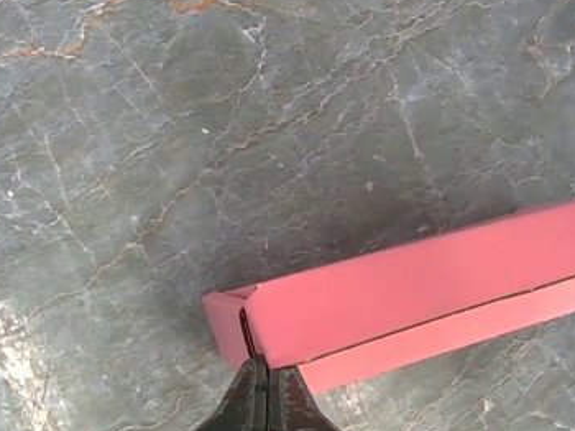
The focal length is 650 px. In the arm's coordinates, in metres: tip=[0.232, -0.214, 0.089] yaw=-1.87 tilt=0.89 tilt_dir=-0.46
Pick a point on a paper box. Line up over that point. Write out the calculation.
Paper box: pixel (357, 318)
Going straight down, the gripper lands at: (225, 351)
Gap right in the image ~ 0.020 m
Gap up in the image ~ 0.013 m
Image right, in the arm's axes = (cos(yaw), sin(yaw)) = (cos(-1.87), sin(-1.87)) = (-0.295, -0.956)
Image up, in the arm's axes = (-sin(yaw), cos(yaw)) = (0.956, -0.295)
Move = gap right * image right + gap up * image up = 0.020 * (-0.295, -0.956) + 0.013 * (0.956, -0.295) = (0.007, -0.023) m
Target = tip + move = (0.232, -0.214) + (0.007, -0.023) = (0.239, -0.237) m
Distance to move = sqrt(0.007**2 + (-0.023)**2) = 0.024 m
Lined up already (within 0.02 m)? 0.024 >= 0.02, so no
